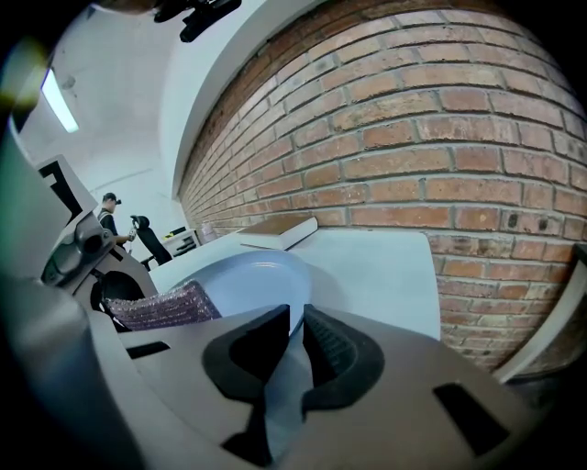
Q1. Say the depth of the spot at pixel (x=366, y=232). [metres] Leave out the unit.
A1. 0.323

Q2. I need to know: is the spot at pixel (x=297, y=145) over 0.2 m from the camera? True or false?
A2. True.

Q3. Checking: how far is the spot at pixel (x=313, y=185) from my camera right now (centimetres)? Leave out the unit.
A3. 38.7

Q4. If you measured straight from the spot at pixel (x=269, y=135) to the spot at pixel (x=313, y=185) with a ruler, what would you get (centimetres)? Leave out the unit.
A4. 24.7

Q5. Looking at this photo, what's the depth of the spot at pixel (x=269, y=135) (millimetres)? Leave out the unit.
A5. 412

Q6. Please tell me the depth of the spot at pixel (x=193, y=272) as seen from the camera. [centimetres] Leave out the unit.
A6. 33.2

